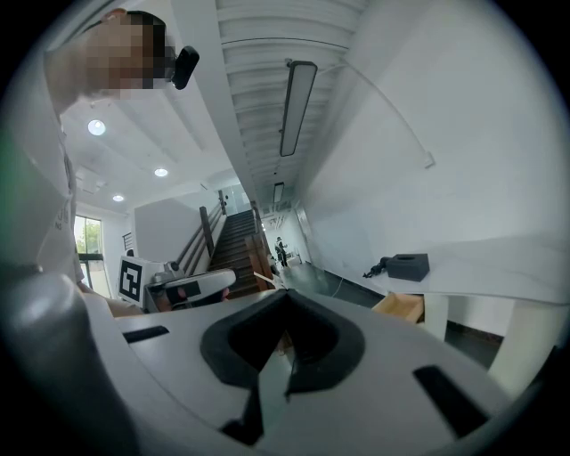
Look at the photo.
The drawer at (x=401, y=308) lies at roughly 0.59 meters from the camera.
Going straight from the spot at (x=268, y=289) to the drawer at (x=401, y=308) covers 1.09 meters.
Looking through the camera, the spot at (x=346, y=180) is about 1.57 meters away.
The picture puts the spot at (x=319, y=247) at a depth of 3.41 meters.
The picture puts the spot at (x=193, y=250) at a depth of 2.42 meters.
